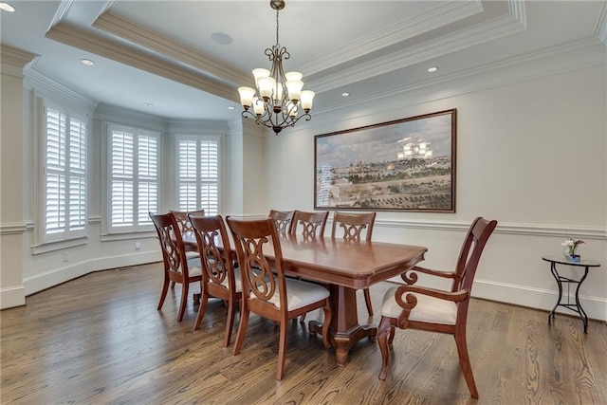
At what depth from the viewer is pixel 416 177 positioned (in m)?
3.81

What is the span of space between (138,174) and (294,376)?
4576 millimetres

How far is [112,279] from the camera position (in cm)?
416

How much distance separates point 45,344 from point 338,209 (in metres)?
3.64

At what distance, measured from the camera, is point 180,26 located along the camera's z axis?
298 cm

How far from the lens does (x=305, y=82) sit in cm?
407

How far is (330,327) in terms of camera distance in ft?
7.32

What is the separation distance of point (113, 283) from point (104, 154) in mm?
2134

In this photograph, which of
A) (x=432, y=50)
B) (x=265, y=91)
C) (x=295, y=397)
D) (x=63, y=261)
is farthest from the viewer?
(x=63, y=261)

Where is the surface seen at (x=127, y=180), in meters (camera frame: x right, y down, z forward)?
(-3.01, -0.37, 4.96)

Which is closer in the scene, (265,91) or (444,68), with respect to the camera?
(265,91)

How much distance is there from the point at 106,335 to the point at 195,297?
910 millimetres

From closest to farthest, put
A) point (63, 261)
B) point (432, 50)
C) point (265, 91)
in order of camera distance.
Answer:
point (265, 91)
point (432, 50)
point (63, 261)

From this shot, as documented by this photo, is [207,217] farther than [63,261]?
No

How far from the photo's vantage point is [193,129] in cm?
557

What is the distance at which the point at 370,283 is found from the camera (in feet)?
5.43

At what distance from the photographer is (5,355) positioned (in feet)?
6.87

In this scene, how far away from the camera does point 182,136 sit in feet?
18.2

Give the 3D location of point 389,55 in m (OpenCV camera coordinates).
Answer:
(0.99, -1.70, 3.35)

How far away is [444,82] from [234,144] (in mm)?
3698

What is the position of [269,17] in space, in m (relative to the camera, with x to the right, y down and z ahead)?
(-0.33, -1.80, 2.83)

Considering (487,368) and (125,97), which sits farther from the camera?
(125,97)

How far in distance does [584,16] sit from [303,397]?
147 inches
